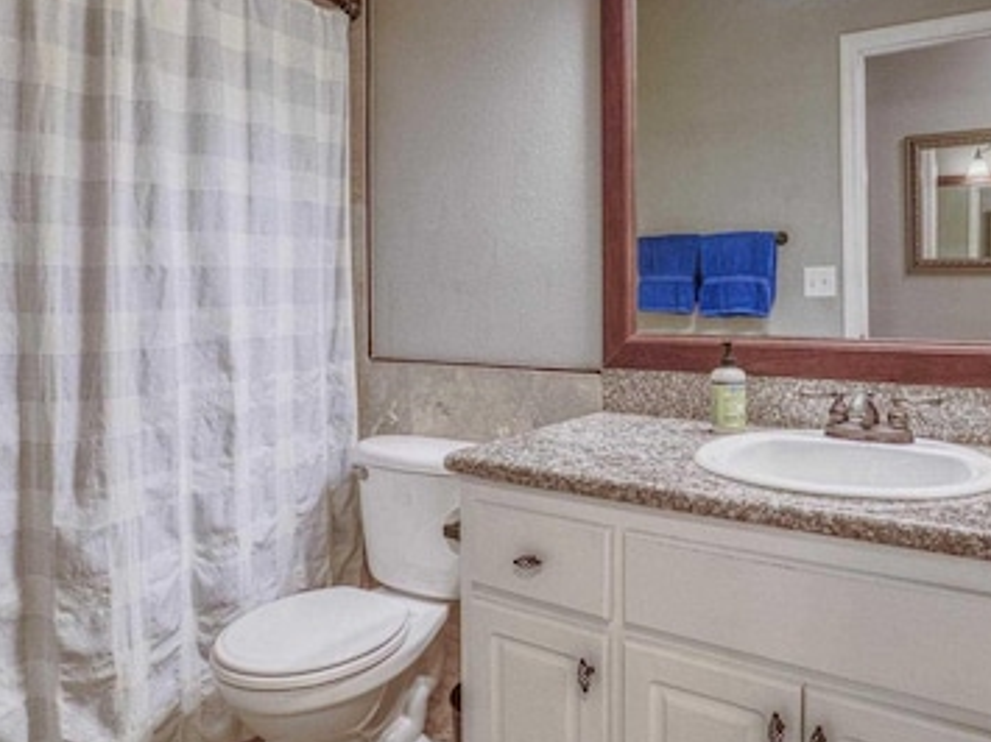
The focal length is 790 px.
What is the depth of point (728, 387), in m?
1.556
